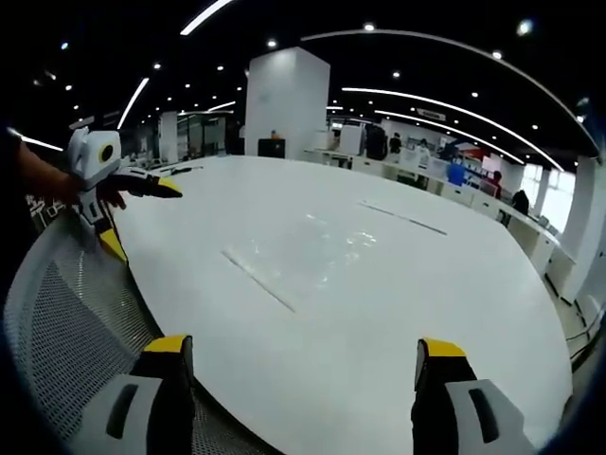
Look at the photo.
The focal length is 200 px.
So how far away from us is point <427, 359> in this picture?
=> The range from the camera to point <427, 359> is 2.7 in.
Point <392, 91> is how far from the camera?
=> Point <392, 91> lies at roughly 134.7 in from the camera.
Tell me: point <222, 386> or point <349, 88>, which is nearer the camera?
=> The nearer to the camera, of point <222, 386> and point <349, 88>, is point <222, 386>.
